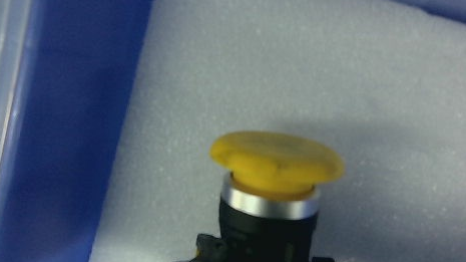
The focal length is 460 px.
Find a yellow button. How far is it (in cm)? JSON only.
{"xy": [276, 166], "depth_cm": 12.8}
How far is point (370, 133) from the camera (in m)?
0.16
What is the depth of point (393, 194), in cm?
16.2
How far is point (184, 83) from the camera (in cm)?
16.4
